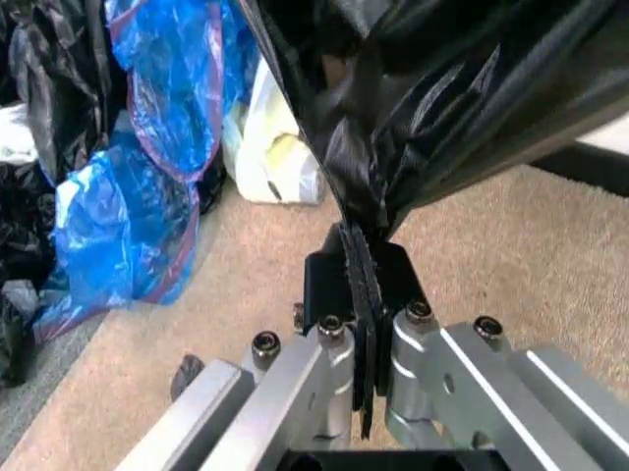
- Can you tell if the point at (217, 97) is closer to the camera than the point at (554, 329)? Format: JSON
- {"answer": false}
- Can you tell if the point at (193, 323) is closer to the camera than the point at (615, 274)? Format: JSON
- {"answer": false}
- Can you tell if the point at (46, 61) is closer to the camera than the point at (30, 337)? Format: JSON
- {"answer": true}
- Determine the distance from the point at (219, 103) to the point at (554, 329). I need it in cm. Format: JSON
- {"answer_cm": 57.0}
- Find the depth of the point at (219, 103). I need it in cm. Format: JSON
- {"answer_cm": 56.1}
- Distance from the point at (46, 61) to the point at (193, 323) (cm)? Format: JSON
- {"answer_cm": 40.5}
- The point at (30, 337) is how far from the point at (615, 274) (cm)? Format: JSON
- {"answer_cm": 98.8}
